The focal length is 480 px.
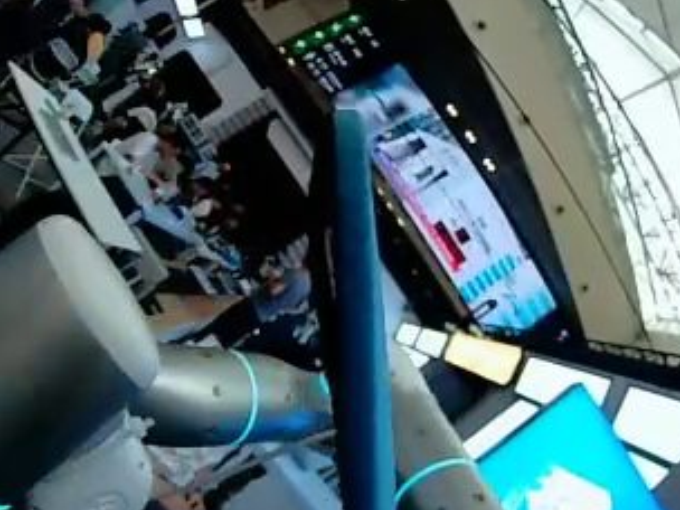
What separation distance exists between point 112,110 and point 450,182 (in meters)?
4.597

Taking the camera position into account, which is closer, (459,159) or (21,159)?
(21,159)

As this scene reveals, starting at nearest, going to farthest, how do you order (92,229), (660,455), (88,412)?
(88,412), (92,229), (660,455)

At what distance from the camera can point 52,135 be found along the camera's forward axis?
192.7cm

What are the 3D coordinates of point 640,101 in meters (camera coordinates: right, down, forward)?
(3.316, -1.947, 4.449)

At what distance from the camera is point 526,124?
5481mm

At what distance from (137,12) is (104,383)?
770.5cm

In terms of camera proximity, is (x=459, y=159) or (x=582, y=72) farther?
(x=459, y=159)

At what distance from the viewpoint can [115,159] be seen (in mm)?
2786

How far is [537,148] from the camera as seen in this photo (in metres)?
5.503

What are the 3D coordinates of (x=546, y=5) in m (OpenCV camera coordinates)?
(2.485, -3.362, 5.088)

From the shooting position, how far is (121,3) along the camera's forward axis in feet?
18.081

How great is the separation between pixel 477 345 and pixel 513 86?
336.3 centimetres

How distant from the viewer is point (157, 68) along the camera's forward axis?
6361 millimetres

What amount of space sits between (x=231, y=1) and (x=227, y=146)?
8.566ft

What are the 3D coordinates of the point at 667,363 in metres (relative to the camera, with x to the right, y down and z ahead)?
(3.661, 1.059, 4.281)

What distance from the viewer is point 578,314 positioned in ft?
18.698

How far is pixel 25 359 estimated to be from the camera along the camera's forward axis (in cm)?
14.8

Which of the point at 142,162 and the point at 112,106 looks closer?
the point at 142,162

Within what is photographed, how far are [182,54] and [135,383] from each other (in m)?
7.505

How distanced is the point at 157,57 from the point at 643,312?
762.7 cm

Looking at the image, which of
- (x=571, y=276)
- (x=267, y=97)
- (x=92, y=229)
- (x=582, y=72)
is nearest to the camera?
(x=92, y=229)

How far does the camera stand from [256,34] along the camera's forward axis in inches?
269.60
